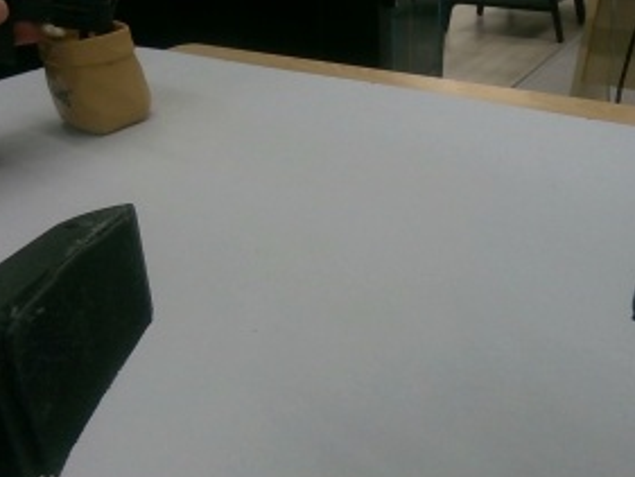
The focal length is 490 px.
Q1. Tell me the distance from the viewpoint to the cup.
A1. 40 centimeters

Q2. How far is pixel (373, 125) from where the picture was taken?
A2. 40 centimeters

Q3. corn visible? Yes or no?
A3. no

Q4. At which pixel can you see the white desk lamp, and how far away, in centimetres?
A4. I don't see the white desk lamp anywhere in the frame.

